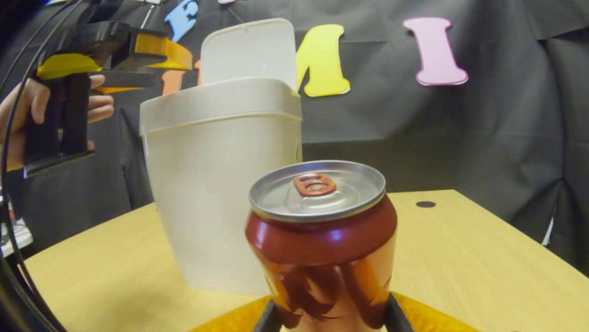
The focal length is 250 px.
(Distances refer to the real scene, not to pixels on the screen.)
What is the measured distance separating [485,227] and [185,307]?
1.794ft

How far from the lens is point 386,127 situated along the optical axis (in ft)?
2.22

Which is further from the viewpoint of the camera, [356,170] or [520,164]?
[520,164]

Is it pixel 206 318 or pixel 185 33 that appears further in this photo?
pixel 185 33

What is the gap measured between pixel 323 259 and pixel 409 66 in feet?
2.44

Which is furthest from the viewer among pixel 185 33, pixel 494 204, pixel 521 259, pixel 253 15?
pixel 185 33

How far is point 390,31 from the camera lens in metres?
0.64

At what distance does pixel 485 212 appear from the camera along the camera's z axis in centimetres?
43.0

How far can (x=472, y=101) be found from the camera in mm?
562

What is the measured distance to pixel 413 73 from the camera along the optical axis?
2.038 ft

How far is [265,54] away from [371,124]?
41.0 centimetres

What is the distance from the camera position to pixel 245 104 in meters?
0.25

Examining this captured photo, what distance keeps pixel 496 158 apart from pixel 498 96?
0.742 feet

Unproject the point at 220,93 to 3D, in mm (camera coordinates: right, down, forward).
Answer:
(-82, -89, 247)

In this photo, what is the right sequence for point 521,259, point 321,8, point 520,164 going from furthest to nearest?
1. point 321,8
2. point 520,164
3. point 521,259

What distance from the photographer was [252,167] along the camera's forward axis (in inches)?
10.41

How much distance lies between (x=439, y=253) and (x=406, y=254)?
0.186ft

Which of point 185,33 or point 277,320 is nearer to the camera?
point 277,320

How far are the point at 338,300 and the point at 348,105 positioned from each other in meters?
0.70

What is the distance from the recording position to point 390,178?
70.5 centimetres

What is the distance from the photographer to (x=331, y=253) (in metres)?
0.08

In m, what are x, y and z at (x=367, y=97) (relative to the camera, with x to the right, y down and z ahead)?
(0.212, -0.239, 0.686)

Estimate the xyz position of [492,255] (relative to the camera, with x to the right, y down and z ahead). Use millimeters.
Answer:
(303, 153, 260)
